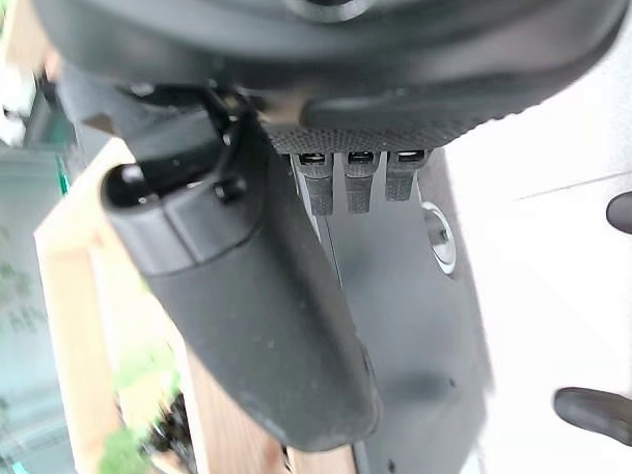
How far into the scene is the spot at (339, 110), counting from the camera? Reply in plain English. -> Maybe 0.063 m.
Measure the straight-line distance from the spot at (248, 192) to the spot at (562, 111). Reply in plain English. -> Straight line: 0.605 m.
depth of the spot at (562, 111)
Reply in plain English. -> About 0.483 m from the camera.
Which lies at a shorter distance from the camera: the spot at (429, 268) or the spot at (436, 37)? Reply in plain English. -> I'd say the spot at (436, 37).
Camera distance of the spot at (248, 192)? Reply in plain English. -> Looks like 0.062 m.
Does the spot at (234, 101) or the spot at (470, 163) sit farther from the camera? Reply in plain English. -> My answer is the spot at (470, 163).
